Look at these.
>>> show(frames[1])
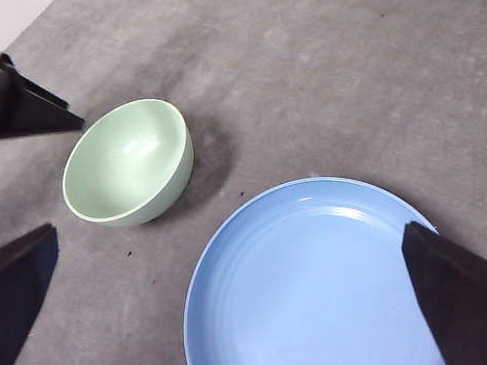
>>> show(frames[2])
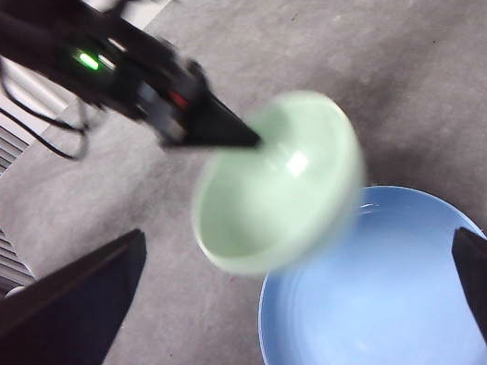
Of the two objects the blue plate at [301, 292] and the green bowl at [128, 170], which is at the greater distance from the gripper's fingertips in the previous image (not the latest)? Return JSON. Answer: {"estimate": "green bowl"}
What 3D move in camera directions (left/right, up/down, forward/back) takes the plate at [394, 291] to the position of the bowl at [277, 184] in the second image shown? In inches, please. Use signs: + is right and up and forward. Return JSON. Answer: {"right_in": -3.8, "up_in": 3.4, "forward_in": 0.3}
